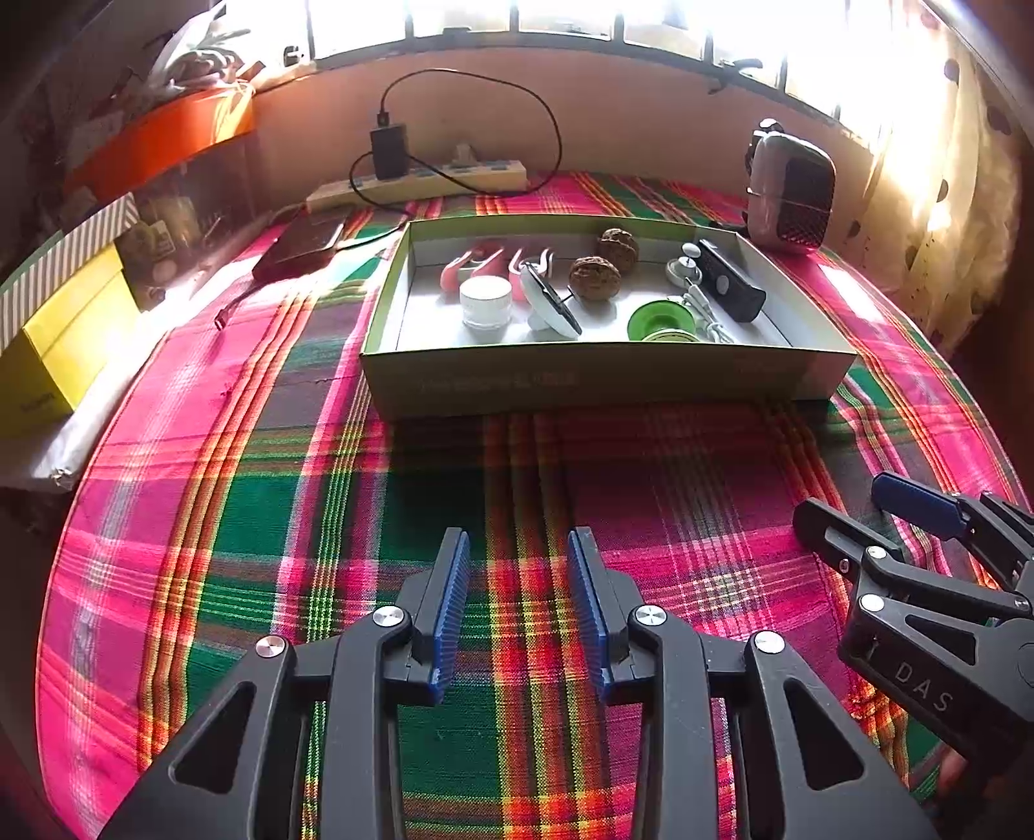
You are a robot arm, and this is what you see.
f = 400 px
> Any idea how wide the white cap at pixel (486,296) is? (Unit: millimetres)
26
